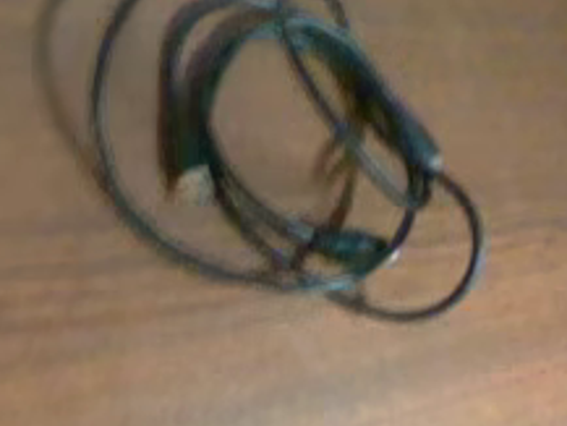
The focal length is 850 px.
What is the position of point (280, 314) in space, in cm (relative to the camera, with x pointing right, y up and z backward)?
(-0.3, -4.8, -39.9)

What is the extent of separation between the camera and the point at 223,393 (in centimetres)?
36.6

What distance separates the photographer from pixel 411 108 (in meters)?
0.505

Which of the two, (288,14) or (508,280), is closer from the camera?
(288,14)

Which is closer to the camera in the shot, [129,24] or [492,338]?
[129,24]

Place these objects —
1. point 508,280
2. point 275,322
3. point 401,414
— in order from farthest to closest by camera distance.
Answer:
point 508,280 > point 401,414 > point 275,322

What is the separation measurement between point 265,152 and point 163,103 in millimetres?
59

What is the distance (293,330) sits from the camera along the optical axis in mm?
400

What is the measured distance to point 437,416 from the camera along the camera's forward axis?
0.438m

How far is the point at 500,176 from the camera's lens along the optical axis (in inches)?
21.04

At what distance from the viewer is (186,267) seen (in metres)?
0.376

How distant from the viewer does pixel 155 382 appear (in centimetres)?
34.7

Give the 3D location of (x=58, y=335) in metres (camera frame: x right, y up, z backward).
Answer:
(-0.090, -0.049, -0.328)

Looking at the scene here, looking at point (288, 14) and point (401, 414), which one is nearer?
point (401, 414)

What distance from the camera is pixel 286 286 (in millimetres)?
406

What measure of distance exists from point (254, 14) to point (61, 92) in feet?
0.428

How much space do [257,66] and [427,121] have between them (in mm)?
118

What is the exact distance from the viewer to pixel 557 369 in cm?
50.6

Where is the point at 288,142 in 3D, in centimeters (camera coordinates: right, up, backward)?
(0.1, 3.5, -43.8)

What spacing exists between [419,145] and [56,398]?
24.5cm

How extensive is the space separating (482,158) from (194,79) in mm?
198

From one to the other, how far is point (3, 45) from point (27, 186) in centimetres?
6.5

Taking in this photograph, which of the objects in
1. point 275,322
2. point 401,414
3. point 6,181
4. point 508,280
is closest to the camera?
point 6,181
